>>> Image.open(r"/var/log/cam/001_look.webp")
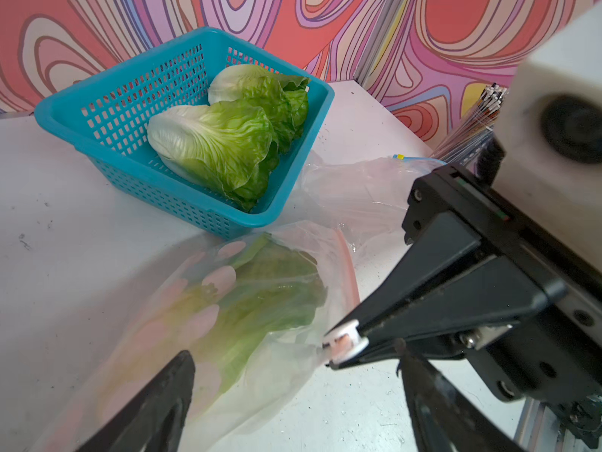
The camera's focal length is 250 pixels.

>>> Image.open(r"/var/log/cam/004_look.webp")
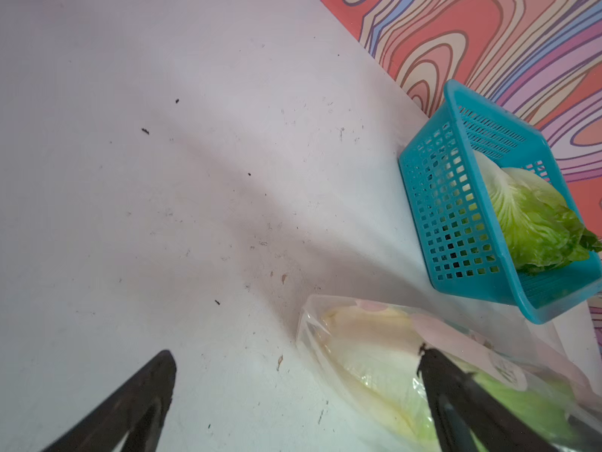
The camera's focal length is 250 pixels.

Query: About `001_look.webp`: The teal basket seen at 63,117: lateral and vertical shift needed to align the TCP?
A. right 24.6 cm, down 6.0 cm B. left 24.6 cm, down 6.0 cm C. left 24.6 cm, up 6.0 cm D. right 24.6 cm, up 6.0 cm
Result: C
